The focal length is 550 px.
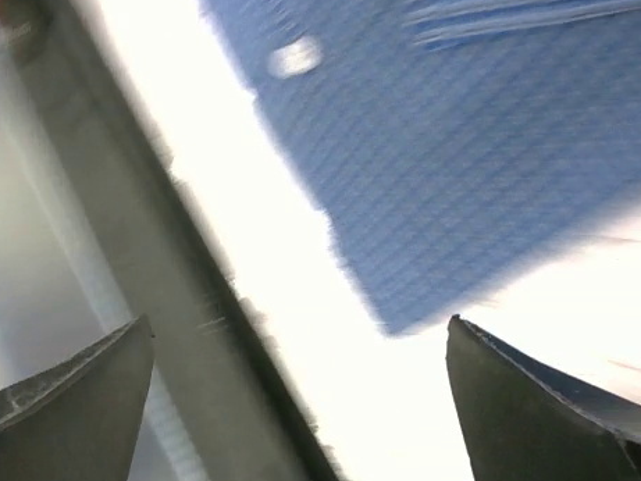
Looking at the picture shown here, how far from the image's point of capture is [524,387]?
97 mm

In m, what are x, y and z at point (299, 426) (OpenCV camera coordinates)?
(-0.013, 0.112, 0.324)

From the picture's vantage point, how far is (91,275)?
0.426 m

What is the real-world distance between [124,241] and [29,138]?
0.138 metres

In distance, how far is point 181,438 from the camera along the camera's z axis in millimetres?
397

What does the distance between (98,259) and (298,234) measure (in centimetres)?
20.2

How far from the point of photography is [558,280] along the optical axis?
8.69 inches

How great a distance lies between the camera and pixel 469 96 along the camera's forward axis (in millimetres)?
228

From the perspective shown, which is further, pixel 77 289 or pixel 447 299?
pixel 77 289

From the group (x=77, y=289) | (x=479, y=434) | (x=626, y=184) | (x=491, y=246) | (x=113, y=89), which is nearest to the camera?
(x=479, y=434)

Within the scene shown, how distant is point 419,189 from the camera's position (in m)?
0.249

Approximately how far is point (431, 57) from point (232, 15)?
119 millimetres

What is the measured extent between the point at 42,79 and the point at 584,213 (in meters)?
0.393

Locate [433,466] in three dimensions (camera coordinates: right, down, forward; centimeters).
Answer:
(5.7, 11.5, 27.3)

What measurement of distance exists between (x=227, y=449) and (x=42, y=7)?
0.347 m

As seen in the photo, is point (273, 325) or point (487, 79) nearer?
point (487, 79)

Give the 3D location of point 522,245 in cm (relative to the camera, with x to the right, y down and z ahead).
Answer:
(8.3, 0.2, 22.6)

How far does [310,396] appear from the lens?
12.37 inches

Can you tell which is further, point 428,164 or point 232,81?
point 232,81

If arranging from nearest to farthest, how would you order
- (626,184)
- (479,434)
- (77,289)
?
1. (479,434)
2. (626,184)
3. (77,289)

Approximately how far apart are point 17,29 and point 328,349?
35.3 centimetres

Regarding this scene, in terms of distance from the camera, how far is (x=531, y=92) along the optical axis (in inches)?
8.40

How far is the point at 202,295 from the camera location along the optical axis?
35.3cm
